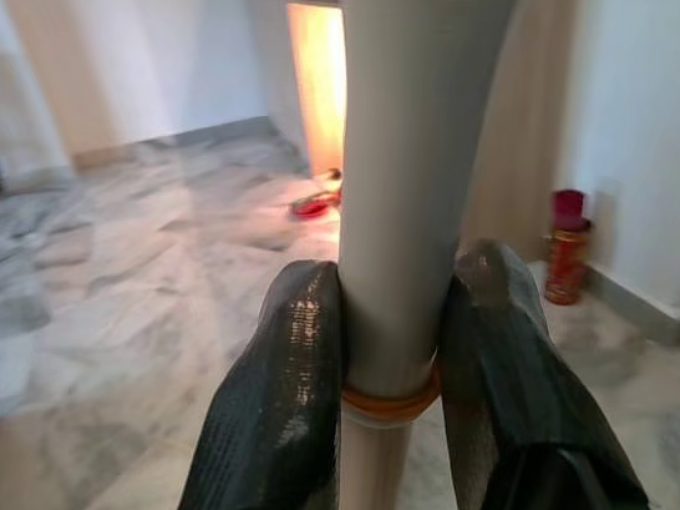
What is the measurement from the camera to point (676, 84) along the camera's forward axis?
37.89 inches

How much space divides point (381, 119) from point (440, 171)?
11 mm

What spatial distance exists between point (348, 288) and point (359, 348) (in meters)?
0.012

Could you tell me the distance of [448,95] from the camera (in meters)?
0.065

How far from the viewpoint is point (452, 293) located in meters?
0.087

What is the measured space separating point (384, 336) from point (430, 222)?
23mm

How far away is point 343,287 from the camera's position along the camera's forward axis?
0.086 m

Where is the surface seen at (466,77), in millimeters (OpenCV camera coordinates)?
(16, -23, 65)

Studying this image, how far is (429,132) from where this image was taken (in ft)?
0.222

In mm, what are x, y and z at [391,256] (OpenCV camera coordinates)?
(8, 0, 78)

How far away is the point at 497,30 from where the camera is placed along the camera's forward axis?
0.209ft

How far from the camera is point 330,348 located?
7.1 centimetres

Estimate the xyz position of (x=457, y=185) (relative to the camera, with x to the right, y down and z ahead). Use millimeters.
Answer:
(17, -10, 75)

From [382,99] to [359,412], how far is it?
5.8 cm

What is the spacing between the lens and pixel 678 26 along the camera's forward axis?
36.82 inches

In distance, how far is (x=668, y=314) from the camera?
1.100m
